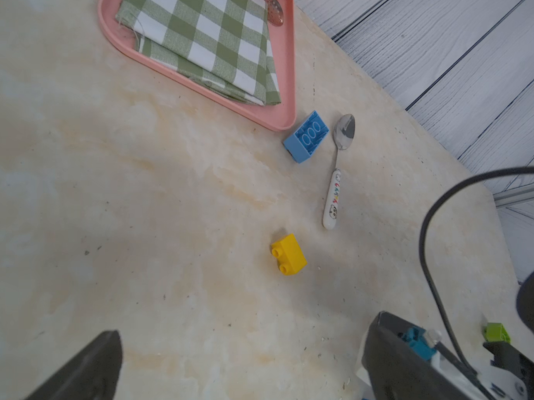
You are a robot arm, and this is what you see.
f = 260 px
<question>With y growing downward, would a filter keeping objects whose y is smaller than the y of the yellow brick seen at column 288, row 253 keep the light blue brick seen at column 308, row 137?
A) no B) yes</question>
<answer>B</answer>
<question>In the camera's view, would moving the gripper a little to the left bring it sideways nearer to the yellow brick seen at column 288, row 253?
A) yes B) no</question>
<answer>B</answer>
